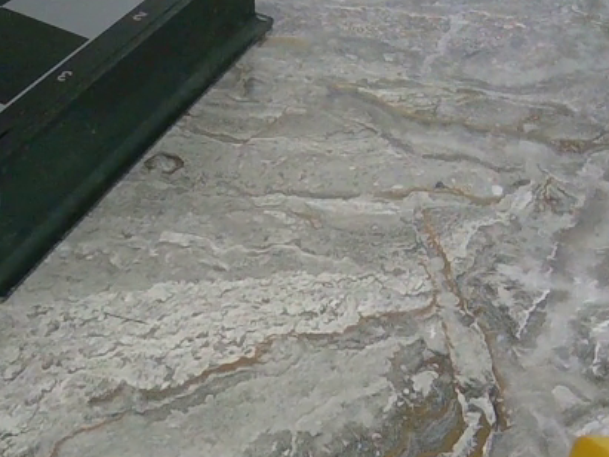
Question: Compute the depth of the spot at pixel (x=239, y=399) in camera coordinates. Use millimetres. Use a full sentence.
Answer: The camera is separated from the spot at pixel (x=239, y=399) by 159 mm.

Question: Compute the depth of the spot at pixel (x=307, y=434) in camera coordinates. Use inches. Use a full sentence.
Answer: The spot at pixel (x=307, y=434) sits 6.1 in from the camera.

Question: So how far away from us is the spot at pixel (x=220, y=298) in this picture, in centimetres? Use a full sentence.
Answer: The z-distance from the camera to the spot at pixel (x=220, y=298) is 17.9 cm.

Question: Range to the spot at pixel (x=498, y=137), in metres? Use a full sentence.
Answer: The spot at pixel (x=498, y=137) lies at roughly 0.238 m from the camera.

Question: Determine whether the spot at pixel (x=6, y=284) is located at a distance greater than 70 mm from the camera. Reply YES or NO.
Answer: YES

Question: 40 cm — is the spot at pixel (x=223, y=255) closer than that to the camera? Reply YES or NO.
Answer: YES

